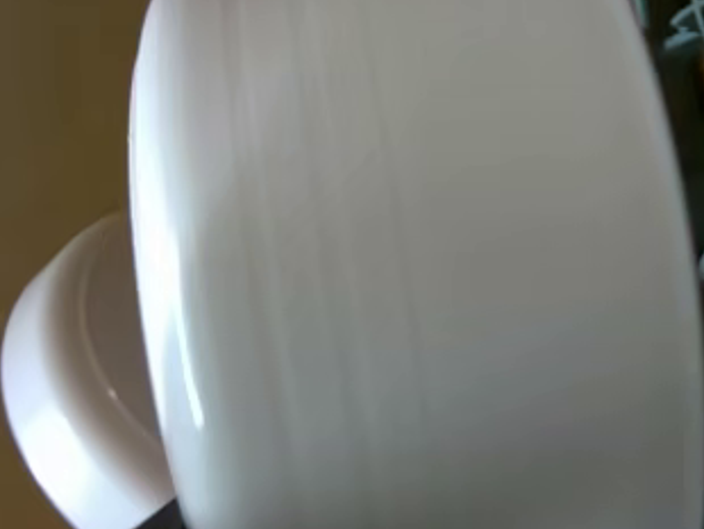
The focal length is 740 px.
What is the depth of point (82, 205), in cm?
53.3
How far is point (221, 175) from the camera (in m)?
0.074
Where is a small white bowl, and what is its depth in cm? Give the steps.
Position in the image: (414, 253)
Endpoints: (141, 306), (692, 248)
Span in the image = sqrt((692 - 141)**2 + (306 - 248)**2) = 554 px
Actual span ~ 5.4 cm
Distance = focal length * actual span / span in the image = 740 * 5.4 / 554 = 7.2 cm
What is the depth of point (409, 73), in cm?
7.3
